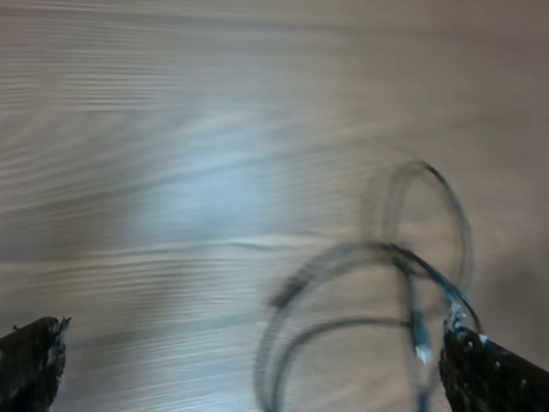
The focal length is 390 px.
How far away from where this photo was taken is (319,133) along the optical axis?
1.300ft

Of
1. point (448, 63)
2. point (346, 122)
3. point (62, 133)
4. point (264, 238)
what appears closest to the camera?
point (62, 133)

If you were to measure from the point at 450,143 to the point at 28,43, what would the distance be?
17.03 inches

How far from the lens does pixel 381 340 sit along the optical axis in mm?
411

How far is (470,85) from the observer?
1.502ft

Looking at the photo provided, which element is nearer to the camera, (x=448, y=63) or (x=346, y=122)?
(x=346, y=122)

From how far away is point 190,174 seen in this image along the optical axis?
35.5 centimetres

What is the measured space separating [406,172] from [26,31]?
38.5 cm

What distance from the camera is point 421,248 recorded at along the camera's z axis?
1.411ft

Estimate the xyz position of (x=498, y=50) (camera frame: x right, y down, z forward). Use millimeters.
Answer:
(268, -186, 473)

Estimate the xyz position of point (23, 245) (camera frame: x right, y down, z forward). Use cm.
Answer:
(-20.8, 3.3, 31.0)

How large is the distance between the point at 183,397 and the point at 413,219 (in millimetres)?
294

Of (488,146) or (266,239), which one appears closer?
(266,239)

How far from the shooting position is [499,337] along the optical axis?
0.46 meters

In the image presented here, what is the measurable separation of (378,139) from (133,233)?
266mm

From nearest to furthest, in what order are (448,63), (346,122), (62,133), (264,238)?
(62,133)
(264,238)
(346,122)
(448,63)

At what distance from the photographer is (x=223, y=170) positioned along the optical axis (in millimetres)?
364

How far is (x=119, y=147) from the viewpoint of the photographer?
33.6cm

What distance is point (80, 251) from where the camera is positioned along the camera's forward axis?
0.32m

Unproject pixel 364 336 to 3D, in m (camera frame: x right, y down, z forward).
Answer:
(0.093, 0.135, 0.406)

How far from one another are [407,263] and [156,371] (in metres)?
0.28

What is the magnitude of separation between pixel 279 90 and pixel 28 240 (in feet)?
0.87

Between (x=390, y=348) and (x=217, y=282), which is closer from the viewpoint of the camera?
(x=217, y=282)
